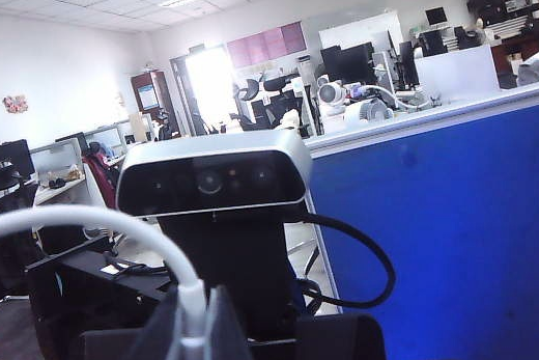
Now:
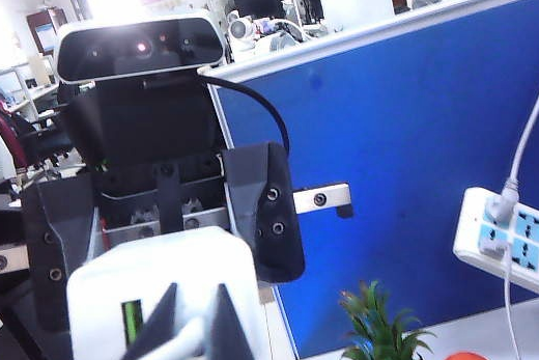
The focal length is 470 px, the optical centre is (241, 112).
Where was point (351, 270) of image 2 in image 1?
out of view
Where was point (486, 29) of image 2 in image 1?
out of view
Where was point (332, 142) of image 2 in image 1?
[426, 224]
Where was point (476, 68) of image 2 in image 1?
out of view
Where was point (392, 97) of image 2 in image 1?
[495, 179]
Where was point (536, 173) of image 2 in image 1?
out of view
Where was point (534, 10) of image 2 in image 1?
out of view
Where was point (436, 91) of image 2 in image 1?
out of view
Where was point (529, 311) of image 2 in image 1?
out of view
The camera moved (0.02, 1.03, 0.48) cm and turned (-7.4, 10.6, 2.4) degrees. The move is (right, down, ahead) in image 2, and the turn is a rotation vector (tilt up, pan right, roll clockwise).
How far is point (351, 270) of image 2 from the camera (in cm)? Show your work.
In image 1: out of view, so can't triangulate
Estimated depth ~ 58.0 cm
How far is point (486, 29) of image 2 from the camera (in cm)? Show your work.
In image 1: out of view, so can't triangulate
Estimated depth ~ 48.4 cm
